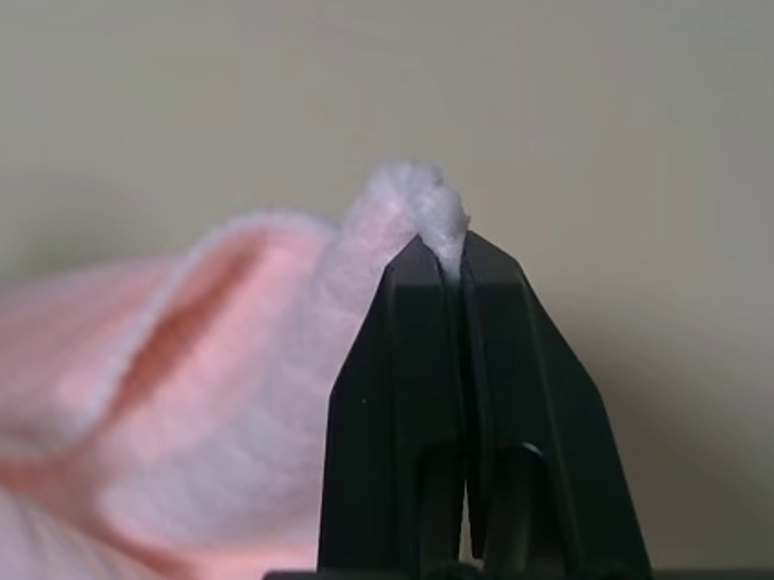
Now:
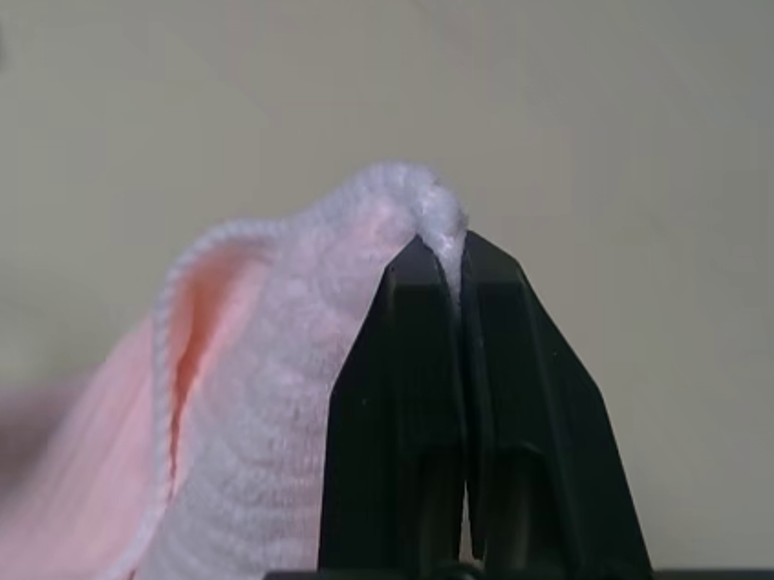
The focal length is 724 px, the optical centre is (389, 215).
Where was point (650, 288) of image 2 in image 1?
out of view
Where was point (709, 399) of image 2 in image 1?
[701, 46]
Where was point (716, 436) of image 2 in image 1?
[720, 77]
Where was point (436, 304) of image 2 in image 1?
on the gripper
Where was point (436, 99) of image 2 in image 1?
out of view
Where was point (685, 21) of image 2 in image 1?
out of view
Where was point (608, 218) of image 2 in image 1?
out of view
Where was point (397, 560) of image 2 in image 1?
on the gripper
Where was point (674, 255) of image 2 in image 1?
out of view
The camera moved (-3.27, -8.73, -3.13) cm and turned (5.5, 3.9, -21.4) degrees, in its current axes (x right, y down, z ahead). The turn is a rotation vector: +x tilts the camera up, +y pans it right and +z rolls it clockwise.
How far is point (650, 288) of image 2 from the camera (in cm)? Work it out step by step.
In image 1: out of view, so can't triangulate
Depth by eye: about 40.5 cm
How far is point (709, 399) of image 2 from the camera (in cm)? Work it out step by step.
In image 1: (701, 46)
Lens distortion: small
Corrected for the turn = (701, 46) rotated by (-5.5, -3.9, 21.4) degrees = (668, 231)
Parallax in y = 231 - 399 = -168 px
Pixels from centre = 231 - 215 = 16 px
Depth = (focal length * move down - pixels from centre * move ahead) / parallax = (724 * (-8.73) - 16 * (-3.13)) / (-168) = (-6320.52 - (-50.08)) / (-168) = -6270.44 / (-168) = 37.3 cm
